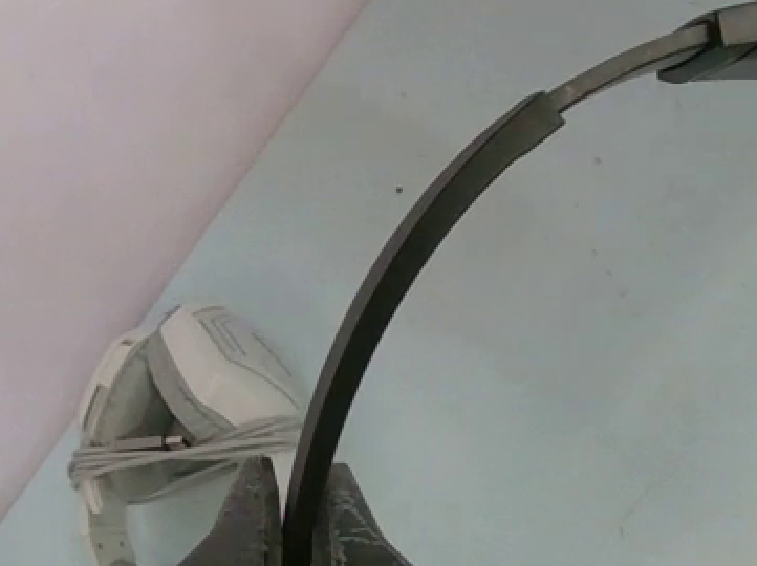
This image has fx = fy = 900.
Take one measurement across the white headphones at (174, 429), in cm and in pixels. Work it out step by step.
Physical span ≈ 16.5 cm
Opposite edges: (81, 507), (272, 350)
Apparent span = √((272 − 81)² + (507 − 350)²) = 247 px
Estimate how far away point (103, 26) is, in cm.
57.8
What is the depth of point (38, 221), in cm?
62.9
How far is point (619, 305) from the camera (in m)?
0.490
